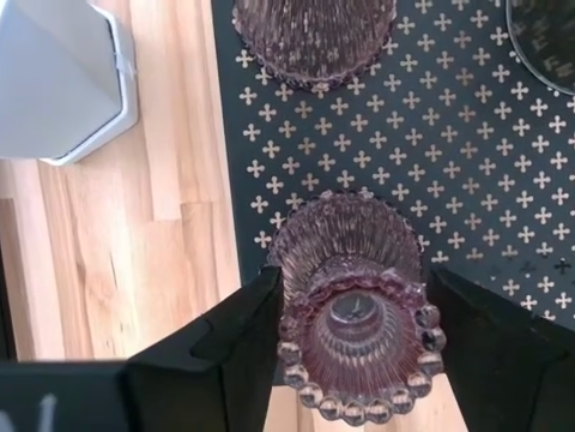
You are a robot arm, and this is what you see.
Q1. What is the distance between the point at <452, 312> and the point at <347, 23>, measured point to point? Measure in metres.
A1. 0.123

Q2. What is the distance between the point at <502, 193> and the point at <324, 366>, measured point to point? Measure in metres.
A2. 0.122

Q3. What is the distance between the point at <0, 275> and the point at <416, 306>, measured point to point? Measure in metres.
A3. 0.371

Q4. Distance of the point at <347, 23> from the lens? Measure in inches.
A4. 6.1

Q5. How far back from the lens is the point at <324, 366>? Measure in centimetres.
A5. 9.6

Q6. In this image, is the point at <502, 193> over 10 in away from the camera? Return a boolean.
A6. false

